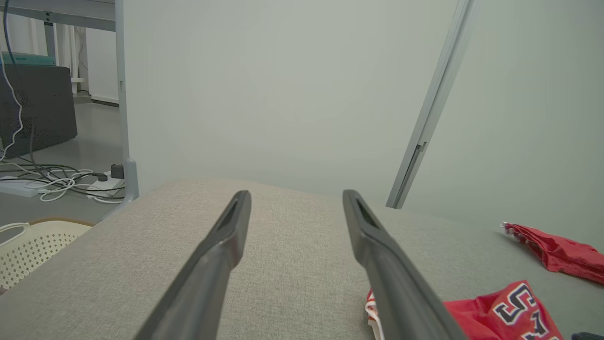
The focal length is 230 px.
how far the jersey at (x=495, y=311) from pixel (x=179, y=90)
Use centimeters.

87.9 centimeters.

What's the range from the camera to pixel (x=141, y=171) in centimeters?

84.2 centimeters.

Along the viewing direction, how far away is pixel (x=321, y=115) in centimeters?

74.7 centimeters.

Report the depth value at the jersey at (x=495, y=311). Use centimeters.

22.3 centimeters.

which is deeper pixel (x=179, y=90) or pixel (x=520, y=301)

Pixel (x=179, y=90).

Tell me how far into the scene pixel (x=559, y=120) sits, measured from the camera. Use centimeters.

72.4 centimeters.

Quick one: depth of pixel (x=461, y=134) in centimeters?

76.1 centimeters.

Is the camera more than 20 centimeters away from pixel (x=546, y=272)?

Yes.

